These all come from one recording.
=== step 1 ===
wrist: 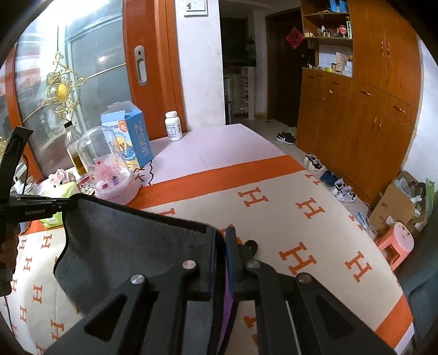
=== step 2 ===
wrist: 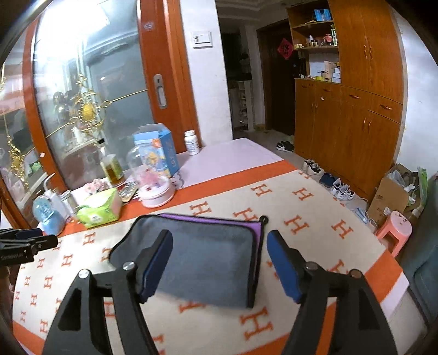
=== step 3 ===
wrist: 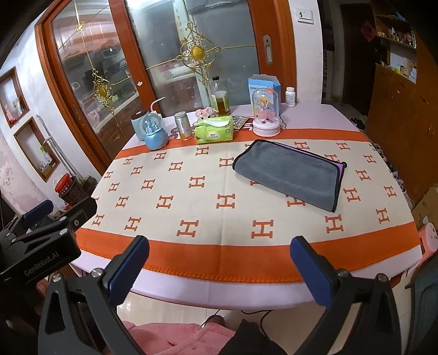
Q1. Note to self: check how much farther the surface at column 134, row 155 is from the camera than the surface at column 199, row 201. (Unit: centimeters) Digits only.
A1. 23.5

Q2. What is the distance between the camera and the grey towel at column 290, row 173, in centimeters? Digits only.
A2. 42.8

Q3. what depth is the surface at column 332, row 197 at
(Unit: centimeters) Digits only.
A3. 33.4

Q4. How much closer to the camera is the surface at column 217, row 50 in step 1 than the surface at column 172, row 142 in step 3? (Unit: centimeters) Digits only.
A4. 21.2

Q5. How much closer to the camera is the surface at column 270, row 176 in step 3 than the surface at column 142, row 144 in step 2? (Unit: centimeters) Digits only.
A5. 10.5

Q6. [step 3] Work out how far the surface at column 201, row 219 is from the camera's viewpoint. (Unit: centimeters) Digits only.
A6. 39.9

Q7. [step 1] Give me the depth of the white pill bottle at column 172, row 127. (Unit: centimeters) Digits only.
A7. 52.9

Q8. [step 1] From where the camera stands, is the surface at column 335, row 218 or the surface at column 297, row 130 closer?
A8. surface at column 335, row 218

